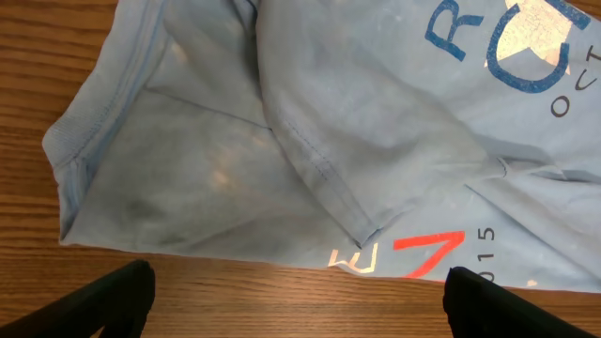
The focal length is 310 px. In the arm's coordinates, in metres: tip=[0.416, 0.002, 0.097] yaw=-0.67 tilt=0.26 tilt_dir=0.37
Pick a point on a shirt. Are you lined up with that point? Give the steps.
Shirt: at (283, 141)
Going straight down, the gripper lands at: (278, 184)
Offset right in the image ≈ 0.003 m
Offset up in the image ≈ 0.028 m
Image right, in the arm's axes = (cos(yaw), sin(yaw)) = (cos(-0.67), sin(-0.67)) = (0.784, -0.621)
Image up, in the arm's axes = (-sin(yaw), cos(yaw)) = (0.621, 0.784)
Move = offset right * image right + offset up * image up = 0.003 * (0.784, -0.621) + 0.028 * (0.621, 0.784) = (0.020, 0.020) m
Goal = tip + move = (0.416, 0.002) + (0.020, 0.020) = (0.436, 0.022) m
Distance to move = sqrt(0.020^2 + 0.020^2) = 0.028 m
Lined up (within 0.02 m)? 0.028 >= 0.02, so no
